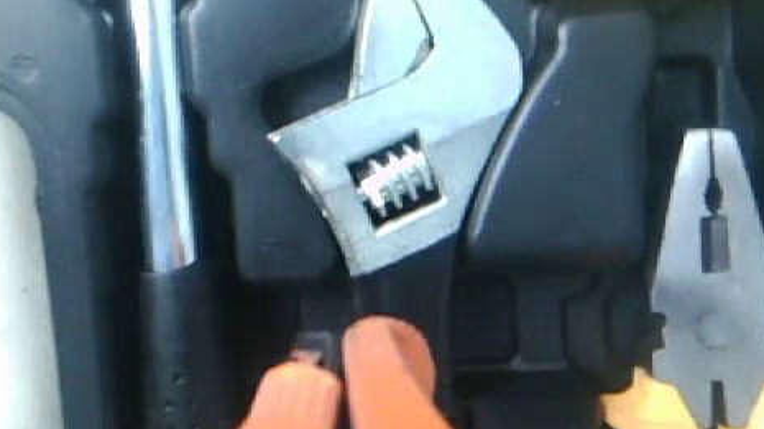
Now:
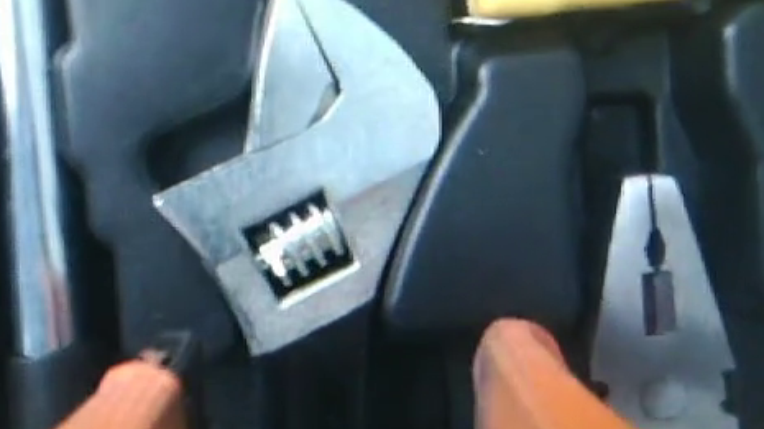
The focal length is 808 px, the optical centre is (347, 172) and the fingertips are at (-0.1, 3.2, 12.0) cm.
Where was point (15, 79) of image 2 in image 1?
[147, 30]
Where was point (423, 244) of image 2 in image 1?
[503, 184]
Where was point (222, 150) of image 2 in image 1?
[327, 95]
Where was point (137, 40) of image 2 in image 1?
out of view
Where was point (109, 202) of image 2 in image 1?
[227, 139]
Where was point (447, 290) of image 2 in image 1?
[524, 225]
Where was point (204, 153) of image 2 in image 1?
[309, 98]
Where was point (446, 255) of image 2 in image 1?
[523, 195]
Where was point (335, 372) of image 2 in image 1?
[422, 294]
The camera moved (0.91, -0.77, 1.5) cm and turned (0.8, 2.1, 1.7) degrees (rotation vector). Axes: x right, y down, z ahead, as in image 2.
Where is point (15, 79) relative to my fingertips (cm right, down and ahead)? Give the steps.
Match in image 1: (147, 30)
Lens distortion: small
Without the rotation = (147, 30) rotated by (-0.8, -2.1, -1.7) degrees = (112, 47)
Shift in x = 112 - 15 = 97 px
Pixels from centre = 112 - 347 = -235 px
Depth = (focal length * move right - pixels from centre * move ahead) / shift = (808 * 0.91 - (-235) * 1.5) / 97 = (735.28 - (-352.5)) / 97 = 1087.78 / 97 = 11.2 cm
Right of the camera = (x - centre x) * depth / focal length = (15 - 347) * 11.2 / 808 = -4.6 cm
Down from the camera = (y - centre y) * depth / focal length = (79 - 172) * 11.2 / 808 = -1.3 cm
From the fingertips = (right, down, depth) - fingertips = (-4.6, -1.3, 11.2) - (-0.1, 3.2, 12.0) = (-4.5, -4.5, -0.8) cm
Would closing now pinch that exact spot? no
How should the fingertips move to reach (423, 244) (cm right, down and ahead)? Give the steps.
Match in image 1: (503, 184)
Lens distortion: small
Without the rotation = (503, 184) rotated by (-0.8, -2.1, -1.7) degrees = (473, 191)
Shift in y = 191 - 244 = -53 px
Pixels from centre = 191 - 172 = 19 px
Depth = (focal length * move down - pixels from centre * move ahead) / shift = (808 * (-0.77) - 19 * 1.5) / (-53) = (-622.16 - 28.5) / (-53) = -650.66 / (-53) = 12.3 cm
Right of the camera = (x - centre x) * depth / focal length = (423 - 347) * 12.3 / 808 = 1.2 cm
Down from the camera = (y - centre y) * depth / focal length = (244 - 172) * 12.3 / 808 = 1.1 cm
From the fingertips = (right, down, depth) - fingertips = (1.2, 1.1, 12.3) - (-0.1, 3.2, 12.0) = (1.3, -2.1, 0.3) cm
Would closing now pinch that exact spot? no
